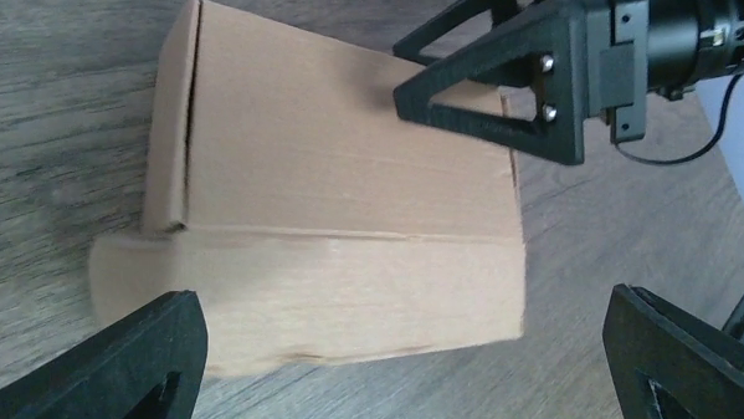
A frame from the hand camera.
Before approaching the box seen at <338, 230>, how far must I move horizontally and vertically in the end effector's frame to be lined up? Left 25 mm, down 39 mm.
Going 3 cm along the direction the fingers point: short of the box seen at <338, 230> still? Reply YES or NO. YES.
